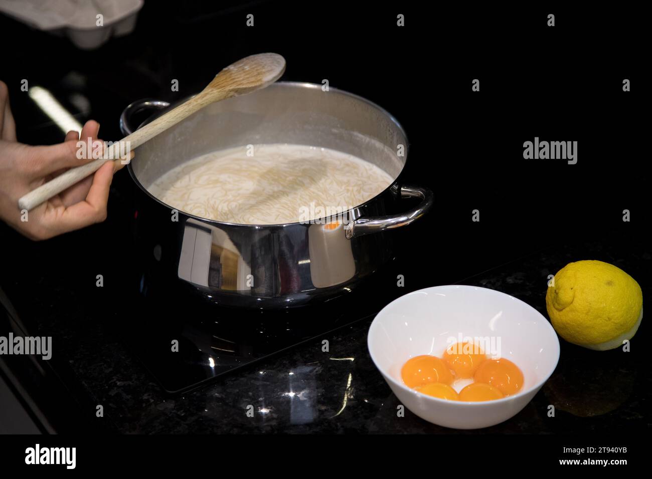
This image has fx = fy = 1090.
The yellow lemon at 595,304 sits 86.7 cm from the camera.
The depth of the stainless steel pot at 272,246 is 86.7 cm.
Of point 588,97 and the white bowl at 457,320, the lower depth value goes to the white bowl at 457,320.
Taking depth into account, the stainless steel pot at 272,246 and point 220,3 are 55.0 cm apart.
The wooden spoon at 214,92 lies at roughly 95.2 cm from the camera.
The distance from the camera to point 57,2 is 126.0 cm.
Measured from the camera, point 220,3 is 132.4 cm away.
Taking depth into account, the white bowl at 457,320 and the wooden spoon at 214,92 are 29.0 cm apart.
